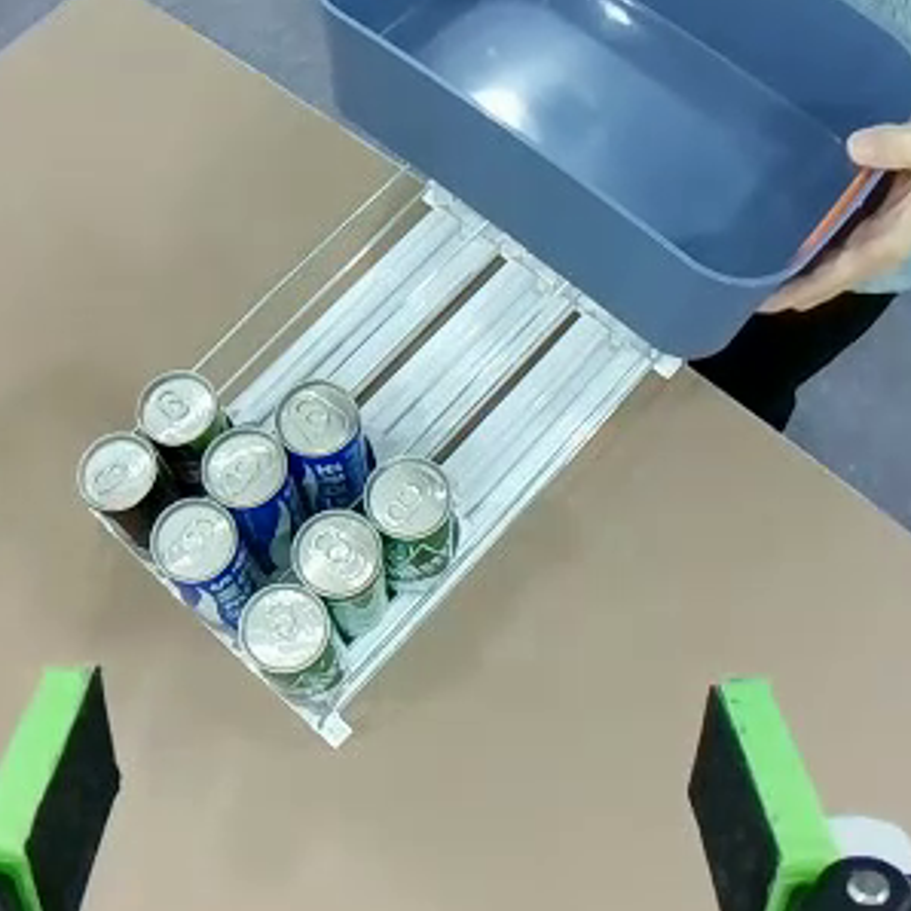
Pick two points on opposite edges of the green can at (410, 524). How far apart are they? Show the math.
Actual size ≈ 4.4 cm
Edges: (379, 533), (453, 512)
Size in the image = √((453 - 379)² + (533 - 512)²) = 77 px
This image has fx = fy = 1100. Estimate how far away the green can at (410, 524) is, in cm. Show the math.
Depth = focal length · actual size / size in the image = 1100 · 4.4 / 77 = 62.9 cm
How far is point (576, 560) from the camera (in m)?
0.754
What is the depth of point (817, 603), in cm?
72.8
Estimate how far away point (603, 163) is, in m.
0.630
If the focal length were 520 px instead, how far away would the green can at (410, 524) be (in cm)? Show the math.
Depth = focal length · actual size / size in the image = 520 · 4.4 / 77 = 29.7 cm
